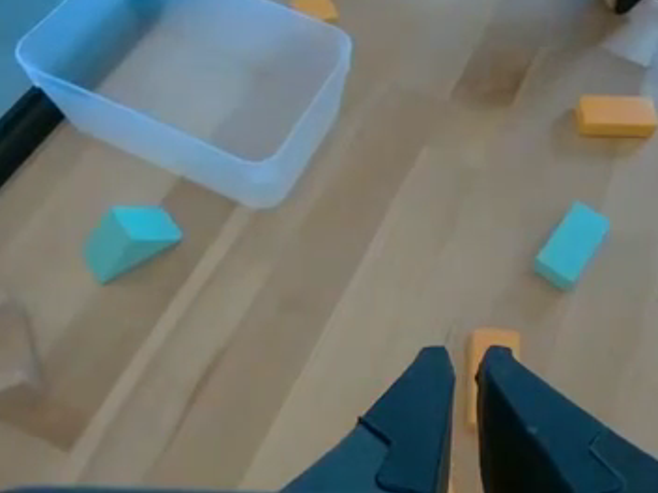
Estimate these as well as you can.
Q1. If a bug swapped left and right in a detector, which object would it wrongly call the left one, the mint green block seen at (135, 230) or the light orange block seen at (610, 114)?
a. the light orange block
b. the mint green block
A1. a

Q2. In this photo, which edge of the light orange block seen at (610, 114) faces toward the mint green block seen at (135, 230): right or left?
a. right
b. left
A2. b

